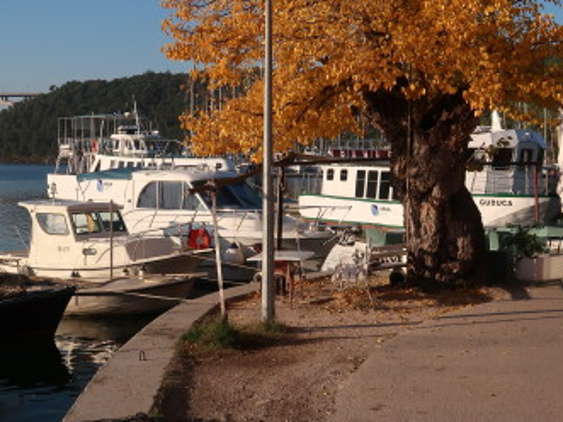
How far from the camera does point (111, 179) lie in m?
43.9

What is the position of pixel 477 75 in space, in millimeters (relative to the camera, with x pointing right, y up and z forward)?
(3053, 2123, 14356)

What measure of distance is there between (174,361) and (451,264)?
280 inches

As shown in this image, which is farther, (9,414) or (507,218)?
(507,218)

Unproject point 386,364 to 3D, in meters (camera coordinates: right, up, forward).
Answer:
(1.19, -1.74, 10.39)

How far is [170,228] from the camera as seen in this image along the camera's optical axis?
25.4m

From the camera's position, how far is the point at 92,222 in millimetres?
21984

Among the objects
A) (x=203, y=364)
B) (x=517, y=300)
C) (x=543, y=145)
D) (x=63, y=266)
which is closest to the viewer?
(x=203, y=364)

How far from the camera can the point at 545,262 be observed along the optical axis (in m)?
16.9

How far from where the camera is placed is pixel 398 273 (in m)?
16.9

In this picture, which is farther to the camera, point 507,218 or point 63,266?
point 507,218

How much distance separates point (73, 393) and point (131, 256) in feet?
24.4

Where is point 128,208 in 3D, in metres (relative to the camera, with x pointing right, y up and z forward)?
(-5.01, 0.08, 29.25)

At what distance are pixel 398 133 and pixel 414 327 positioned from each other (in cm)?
490

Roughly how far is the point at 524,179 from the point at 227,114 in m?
20.1

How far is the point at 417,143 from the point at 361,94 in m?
1.34

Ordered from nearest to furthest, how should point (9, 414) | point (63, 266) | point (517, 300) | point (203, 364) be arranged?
point (203, 364), point (9, 414), point (517, 300), point (63, 266)

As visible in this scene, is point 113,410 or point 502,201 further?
point 502,201

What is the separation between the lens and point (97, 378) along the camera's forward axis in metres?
9.97

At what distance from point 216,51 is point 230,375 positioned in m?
7.79

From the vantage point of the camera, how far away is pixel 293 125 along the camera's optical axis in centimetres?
1647

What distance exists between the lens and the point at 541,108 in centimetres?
1613

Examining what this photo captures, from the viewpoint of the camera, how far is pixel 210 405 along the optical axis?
9.05 meters
